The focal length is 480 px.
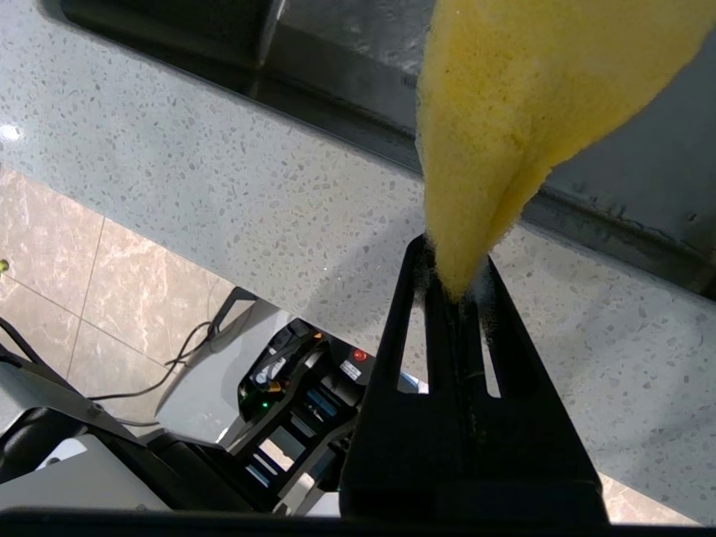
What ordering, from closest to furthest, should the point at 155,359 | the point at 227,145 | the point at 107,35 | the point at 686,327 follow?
the point at 686,327 → the point at 227,145 → the point at 107,35 → the point at 155,359

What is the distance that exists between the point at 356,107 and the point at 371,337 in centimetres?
28.2

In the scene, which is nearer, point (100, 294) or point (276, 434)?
point (276, 434)

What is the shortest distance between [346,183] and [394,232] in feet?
0.121

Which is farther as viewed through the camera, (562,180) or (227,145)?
(562,180)

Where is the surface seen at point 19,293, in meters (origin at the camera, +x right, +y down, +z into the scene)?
(-1.126, 0.084, 1.696)

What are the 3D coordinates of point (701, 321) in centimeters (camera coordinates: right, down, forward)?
(16.1, 2.5, 20.9)

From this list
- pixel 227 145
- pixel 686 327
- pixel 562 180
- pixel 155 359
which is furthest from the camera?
pixel 155 359

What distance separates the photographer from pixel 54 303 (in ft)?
5.397

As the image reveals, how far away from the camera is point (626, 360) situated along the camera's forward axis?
8.77 inches

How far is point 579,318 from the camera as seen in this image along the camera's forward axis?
8.96 inches

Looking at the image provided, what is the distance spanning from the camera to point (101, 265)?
1549 mm

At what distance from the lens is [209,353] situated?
111.2cm

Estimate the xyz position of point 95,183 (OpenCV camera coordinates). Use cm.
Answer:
(-16.4, -5.3, 31.6)

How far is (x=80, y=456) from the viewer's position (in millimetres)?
372

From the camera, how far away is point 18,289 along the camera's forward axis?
5.561ft

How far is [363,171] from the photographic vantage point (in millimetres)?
252

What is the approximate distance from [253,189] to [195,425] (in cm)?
100.5

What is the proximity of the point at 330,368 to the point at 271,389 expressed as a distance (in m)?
0.146

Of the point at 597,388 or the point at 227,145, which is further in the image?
the point at 227,145

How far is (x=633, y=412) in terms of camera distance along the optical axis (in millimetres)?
225

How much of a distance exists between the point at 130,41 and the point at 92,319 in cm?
146.1

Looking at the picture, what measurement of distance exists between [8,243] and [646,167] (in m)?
1.900
